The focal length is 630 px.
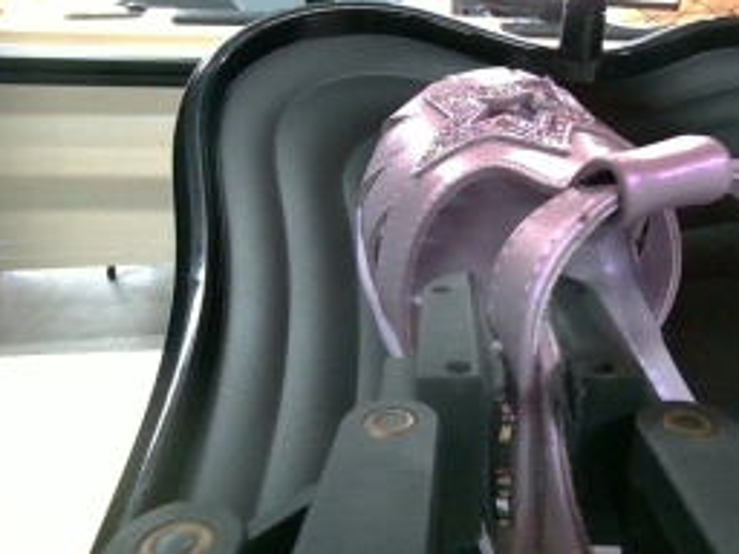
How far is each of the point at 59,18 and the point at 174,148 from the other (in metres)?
1.363

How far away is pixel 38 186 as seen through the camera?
141.1 centimetres

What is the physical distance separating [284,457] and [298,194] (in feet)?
0.280

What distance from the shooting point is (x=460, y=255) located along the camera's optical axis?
148 millimetres

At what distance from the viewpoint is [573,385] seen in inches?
3.05

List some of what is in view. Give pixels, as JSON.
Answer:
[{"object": "purple sandal", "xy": [526, 212]}]

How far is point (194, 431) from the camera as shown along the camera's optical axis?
15.4cm

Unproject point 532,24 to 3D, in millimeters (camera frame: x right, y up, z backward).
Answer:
(395, 610, -1475)

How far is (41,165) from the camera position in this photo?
54.42 inches

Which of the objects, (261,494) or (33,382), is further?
(33,382)

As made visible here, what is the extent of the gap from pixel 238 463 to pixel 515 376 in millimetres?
88

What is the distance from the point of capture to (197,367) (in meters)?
0.161

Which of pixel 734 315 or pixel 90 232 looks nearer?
pixel 734 315

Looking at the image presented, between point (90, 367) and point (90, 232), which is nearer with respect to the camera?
point (90, 367)

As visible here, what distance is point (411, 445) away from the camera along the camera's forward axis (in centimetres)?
6.7

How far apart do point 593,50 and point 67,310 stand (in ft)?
6.643

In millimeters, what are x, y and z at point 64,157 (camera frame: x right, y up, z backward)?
(-623, 248, -1371)

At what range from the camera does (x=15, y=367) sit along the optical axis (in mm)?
414
